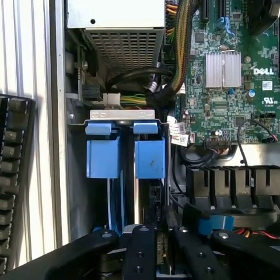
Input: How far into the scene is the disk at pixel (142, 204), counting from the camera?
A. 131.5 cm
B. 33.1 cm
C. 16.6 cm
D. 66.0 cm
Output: C.
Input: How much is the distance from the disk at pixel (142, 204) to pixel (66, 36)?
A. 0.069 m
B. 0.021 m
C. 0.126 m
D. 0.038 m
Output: C.
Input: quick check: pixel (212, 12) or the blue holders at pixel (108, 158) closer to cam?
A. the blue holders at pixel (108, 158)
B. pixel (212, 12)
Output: A.
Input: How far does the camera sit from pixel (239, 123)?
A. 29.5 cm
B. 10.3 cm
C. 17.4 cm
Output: A.
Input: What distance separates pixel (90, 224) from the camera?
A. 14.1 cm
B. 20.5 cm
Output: B.
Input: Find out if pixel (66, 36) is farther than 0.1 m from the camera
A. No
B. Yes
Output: B.
